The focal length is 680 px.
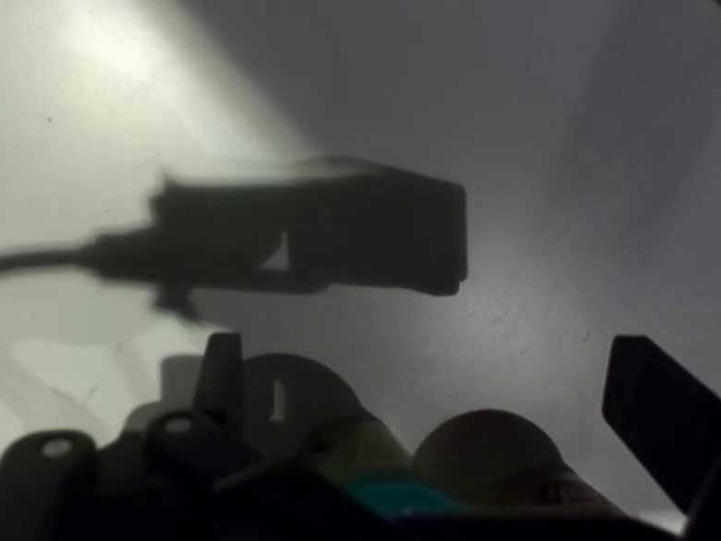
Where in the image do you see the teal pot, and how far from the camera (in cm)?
[400, 494], 16.9 cm

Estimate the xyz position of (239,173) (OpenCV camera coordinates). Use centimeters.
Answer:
(-3.6, -2.9, 19.8)

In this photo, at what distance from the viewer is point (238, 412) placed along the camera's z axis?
0.458ft

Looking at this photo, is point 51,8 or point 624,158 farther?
point 624,158

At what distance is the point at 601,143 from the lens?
0.703 feet

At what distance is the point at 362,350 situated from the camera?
215mm

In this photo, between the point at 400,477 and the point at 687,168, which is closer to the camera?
the point at 400,477

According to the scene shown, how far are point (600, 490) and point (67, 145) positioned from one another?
204 millimetres

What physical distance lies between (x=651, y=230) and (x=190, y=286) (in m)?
0.145

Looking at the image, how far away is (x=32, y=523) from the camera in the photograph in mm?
87

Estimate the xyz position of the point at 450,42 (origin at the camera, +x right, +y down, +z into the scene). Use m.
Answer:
(0.026, -0.066, 0.201)

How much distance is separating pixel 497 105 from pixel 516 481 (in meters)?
0.122

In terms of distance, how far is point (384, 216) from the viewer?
0.681ft

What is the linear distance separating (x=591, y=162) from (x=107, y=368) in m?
0.161

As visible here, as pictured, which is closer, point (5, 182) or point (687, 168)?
point (5, 182)

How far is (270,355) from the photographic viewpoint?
210 millimetres

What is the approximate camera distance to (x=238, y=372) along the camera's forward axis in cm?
13.9

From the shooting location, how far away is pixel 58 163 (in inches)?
7.43
